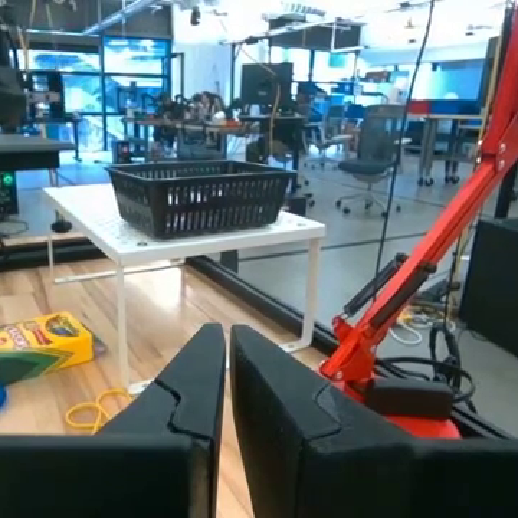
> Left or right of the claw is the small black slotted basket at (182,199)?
The small black slotted basket at (182,199)? left.
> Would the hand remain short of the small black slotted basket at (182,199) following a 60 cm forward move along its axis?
No.
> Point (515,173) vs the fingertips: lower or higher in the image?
In the image, point (515,173) appears higher than the fingertips.
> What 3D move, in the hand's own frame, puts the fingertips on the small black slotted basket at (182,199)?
The gripper should go 1.8 cm left, 2.9 cm down and 28.1 cm forward.
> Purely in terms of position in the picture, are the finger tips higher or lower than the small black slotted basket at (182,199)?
The finger tips are lower in the picture.
